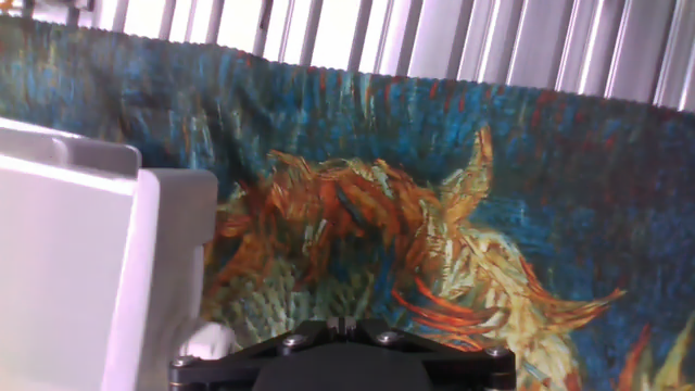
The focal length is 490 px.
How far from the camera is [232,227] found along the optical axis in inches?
15.86

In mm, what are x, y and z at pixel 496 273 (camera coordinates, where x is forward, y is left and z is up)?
(395, -117, -66)

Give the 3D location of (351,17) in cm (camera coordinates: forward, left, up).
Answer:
(39.6, -0.1, 13.9)

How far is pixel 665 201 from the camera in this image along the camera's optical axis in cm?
38.6

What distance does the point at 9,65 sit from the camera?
1.351 feet

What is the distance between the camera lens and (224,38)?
1.316 ft

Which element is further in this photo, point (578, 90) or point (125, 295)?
point (578, 90)

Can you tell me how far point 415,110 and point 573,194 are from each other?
0.142m

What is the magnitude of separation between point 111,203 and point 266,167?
0.177 meters

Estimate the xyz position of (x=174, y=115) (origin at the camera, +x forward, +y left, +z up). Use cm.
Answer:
(40.3, 14.5, 6.2)

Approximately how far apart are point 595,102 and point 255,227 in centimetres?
28.8

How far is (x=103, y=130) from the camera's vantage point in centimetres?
40.9

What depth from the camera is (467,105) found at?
1.288ft

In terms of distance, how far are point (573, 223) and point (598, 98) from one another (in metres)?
0.100

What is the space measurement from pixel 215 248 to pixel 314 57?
0.577ft

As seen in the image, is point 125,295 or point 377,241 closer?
point 125,295

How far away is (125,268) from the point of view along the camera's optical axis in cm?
22.3

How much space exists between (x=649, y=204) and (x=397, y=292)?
21.0 cm

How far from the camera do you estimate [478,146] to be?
39.3 centimetres

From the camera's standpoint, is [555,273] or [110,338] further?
[555,273]

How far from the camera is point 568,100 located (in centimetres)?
38.8
